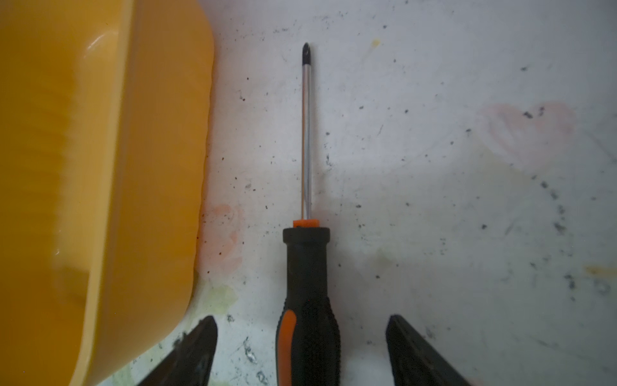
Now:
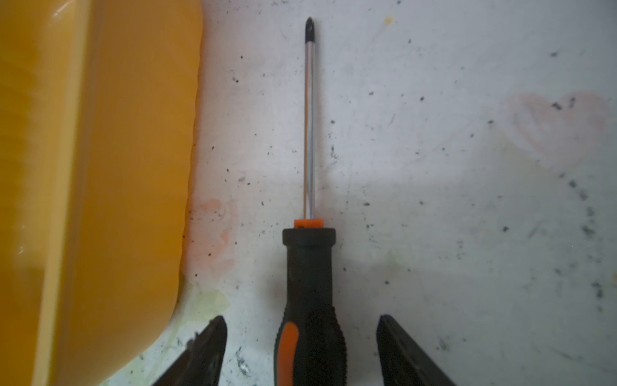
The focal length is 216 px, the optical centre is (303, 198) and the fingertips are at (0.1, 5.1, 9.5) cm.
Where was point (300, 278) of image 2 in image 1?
[298, 272]
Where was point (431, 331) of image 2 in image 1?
[418, 321]
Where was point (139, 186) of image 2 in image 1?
[162, 192]
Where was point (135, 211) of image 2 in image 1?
[158, 213]
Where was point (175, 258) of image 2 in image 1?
[190, 256]
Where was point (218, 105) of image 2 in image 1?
[227, 120]
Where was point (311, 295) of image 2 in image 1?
[307, 287]
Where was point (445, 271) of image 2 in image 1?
[430, 266]
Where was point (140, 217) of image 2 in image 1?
[162, 219]
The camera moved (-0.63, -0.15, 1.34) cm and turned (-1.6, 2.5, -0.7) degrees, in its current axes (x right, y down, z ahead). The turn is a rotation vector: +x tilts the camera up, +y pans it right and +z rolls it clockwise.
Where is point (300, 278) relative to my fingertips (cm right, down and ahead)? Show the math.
In image 1: (298, 272)
Lens distortion: small
Without the rotation = (298, 272) rotated by (1.6, -2.5, 0.7) degrees = (288, 265)
Parallax in y = 265 − 278 = -13 px
Pixels from centre = 265 − 198 = 67 px
Depth = (focal length × move down − pixels from centre × move ahead) ÷ parallax = (216 × (-0.15) − 67 × 1.34) ÷ (-13) = (-32.4 − 89.78) ÷ (-13) = -122.18 ÷ (-13) = 9.4 cm
Right of the camera ≈ -0.1 cm
Down from the camera ≈ 3.2 cm
Offset = (right, down, depth) − fingertips = (-0.1, 3.2, 9.4) − (0.1, 5.1, 9.5) = (-0.2, -1.9, -0.1) cm
Between the fingers? maybe
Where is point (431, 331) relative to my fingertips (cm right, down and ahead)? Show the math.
In image 1: (418, 321)
Lens distortion: small
Without the rotation = (418, 321) rotated by (1.6, -2.5, 0.7) degrees = (403, 312)
Parallax in x = 403 − 431 = -28 px
Pixels from centre = 403 − 303 = 100 px
Depth = (focal length × move right − pixels from centre × move ahead) ÷ parallax = (216 × (-0.63) − 100 × 1.34) ÷ (-28) = (-136.08 − 134) ÷ (-28) = -270.08 ÷ (-28) = 9.6 cm
Right of the camera ≈ 5.7 cm
Down from the camera ≈ 5.5 cm
Offset = (right, down, depth) − fingertips = (5.7, 5.5, 9.6) − (0.1, 5.1, 9.5) = (5.6, 0.4, 0.1) cm
Between the fingers? no
